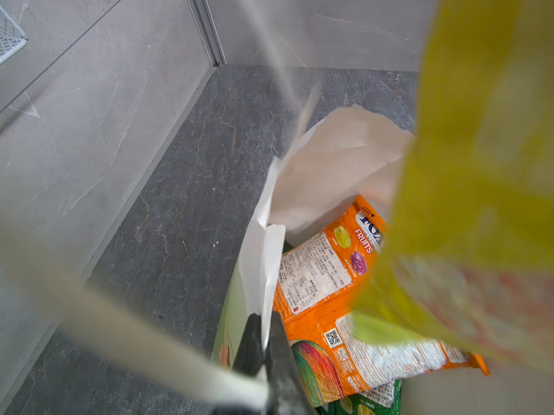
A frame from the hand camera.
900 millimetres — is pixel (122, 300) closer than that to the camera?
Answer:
yep
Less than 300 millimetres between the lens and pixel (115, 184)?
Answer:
nope
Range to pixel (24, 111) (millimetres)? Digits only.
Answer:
305
